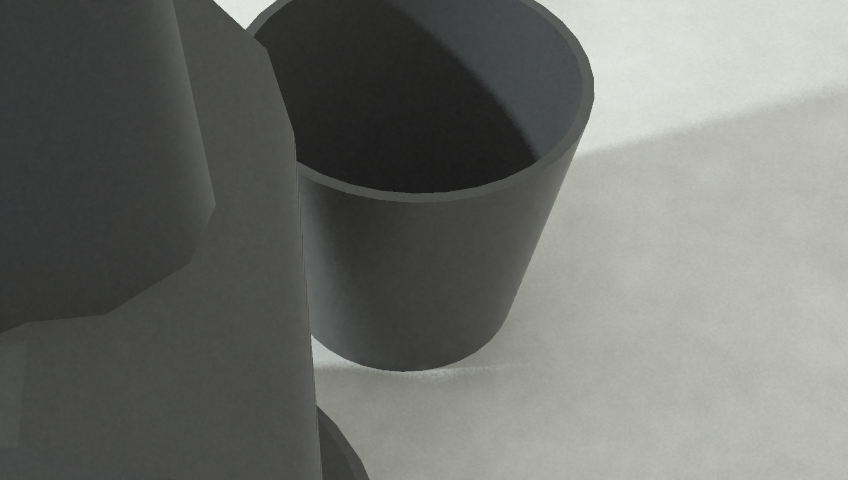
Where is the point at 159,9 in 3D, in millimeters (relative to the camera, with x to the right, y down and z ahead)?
(-38, -33, 208)

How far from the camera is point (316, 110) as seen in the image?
1.346 ft

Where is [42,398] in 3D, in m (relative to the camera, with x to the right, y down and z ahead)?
(-0.052, 0.021, 0.198)

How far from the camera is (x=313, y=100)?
0.41 meters

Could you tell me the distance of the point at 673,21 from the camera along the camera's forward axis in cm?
51.8

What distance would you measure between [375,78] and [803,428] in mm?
153

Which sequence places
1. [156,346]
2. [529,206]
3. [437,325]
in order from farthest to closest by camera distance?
1. [437,325]
2. [529,206]
3. [156,346]

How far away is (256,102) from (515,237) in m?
0.10

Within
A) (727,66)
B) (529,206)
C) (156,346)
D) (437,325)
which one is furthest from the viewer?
(727,66)

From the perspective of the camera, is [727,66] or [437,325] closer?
[437,325]

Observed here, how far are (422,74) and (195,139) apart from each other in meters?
0.19

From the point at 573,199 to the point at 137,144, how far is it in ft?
0.86

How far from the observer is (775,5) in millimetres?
527

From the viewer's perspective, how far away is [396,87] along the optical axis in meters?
0.42

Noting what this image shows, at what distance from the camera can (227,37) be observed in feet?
0.93

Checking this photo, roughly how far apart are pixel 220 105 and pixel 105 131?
69mm

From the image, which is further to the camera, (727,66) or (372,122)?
(727,66)

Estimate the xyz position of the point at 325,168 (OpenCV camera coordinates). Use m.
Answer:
(-0.029, -0.021, 0.423)

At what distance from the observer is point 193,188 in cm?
23.0

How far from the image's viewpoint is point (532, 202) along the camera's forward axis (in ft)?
1.17

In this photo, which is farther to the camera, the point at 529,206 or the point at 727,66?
the point at 727,66

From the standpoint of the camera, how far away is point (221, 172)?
253mm

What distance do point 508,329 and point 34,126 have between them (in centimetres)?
24.5
